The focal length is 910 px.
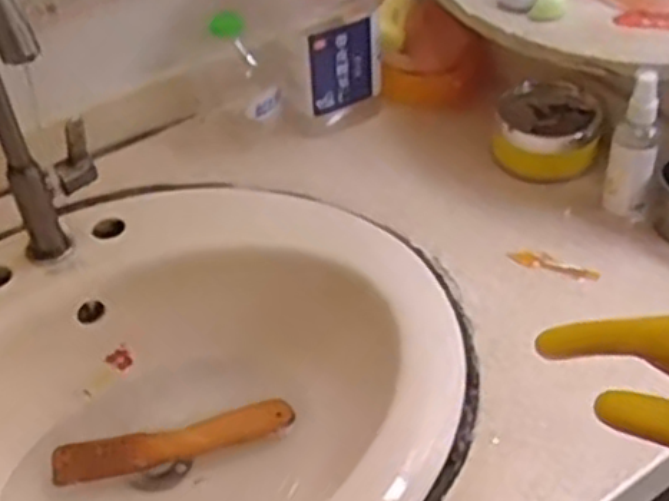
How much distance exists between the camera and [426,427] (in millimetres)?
713

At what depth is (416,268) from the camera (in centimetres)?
77.5

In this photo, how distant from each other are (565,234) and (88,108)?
0.49 m

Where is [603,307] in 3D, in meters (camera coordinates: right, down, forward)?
(0.224, 0.047, 0.747)

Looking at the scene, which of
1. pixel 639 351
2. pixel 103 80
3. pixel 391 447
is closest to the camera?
pixel 639 351

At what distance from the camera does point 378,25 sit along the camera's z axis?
922mm

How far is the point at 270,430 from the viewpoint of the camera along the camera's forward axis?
783 mm

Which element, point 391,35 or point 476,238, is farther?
point 391,35

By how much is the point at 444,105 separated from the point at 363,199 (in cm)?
17.2

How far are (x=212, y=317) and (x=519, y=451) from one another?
12.27 inches

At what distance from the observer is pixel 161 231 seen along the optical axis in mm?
829

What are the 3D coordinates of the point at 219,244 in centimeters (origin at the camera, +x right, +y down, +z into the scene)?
(-10.2, -0.6, 81.1)

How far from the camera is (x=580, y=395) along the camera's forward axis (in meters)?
0.66

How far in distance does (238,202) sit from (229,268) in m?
0.07

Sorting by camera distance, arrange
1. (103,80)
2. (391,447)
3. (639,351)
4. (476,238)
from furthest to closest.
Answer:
1. (103,80)
2. (476,238)
3. (391,447)
4. (639,351)

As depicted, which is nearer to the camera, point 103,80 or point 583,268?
point 583,268

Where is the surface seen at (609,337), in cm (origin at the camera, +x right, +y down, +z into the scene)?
(13.8, 4.3, 45.0)

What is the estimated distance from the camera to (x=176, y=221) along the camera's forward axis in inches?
32.74

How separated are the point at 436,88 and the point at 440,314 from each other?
0.31 meters

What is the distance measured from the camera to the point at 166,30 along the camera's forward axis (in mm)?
883

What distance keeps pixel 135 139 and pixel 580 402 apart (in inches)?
21.03

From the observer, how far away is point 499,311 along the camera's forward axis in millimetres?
742
